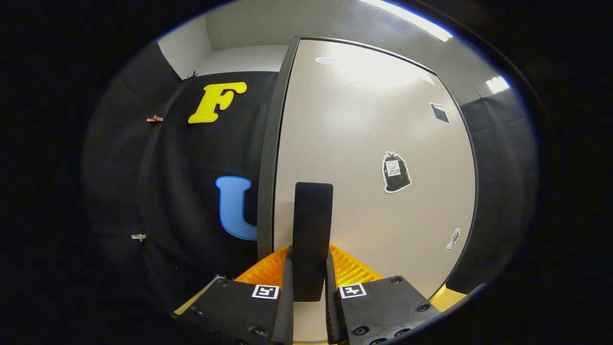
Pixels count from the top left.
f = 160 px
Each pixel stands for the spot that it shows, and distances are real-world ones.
The distance separating the point at 329,204 and the point at 370,231 is roughly 7.5 centimetres.
The point at 370,231 lies at roughly 14.2 centimetres from the camera.
Looking through the camera, the point at 335,119 is about 15.8 centimetres away.
